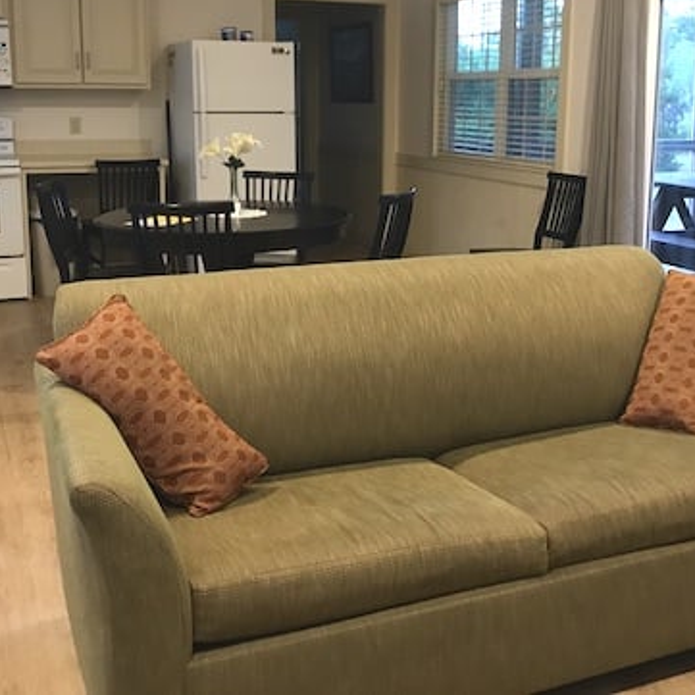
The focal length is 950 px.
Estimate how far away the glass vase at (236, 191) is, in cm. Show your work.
Endpoints: (233, 165), (238, 217)
Real span: about 23.3 cm
Apparent span = sqrt((238 - 233)^2 + (217 - 165)^2) = 52 px
Depth = focal length * real span / apparent span = 950 * 23.3 / 52 = 425.7 cm
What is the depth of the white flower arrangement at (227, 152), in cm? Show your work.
Endpoints: (202, 148), (259, 148)
Real span: about 25.0 cm
Apparent span = 259 - 202 = 57 px
Depth = focal length * real span / apparent span = 950 * 25.0 / 57 = 416.7 cm
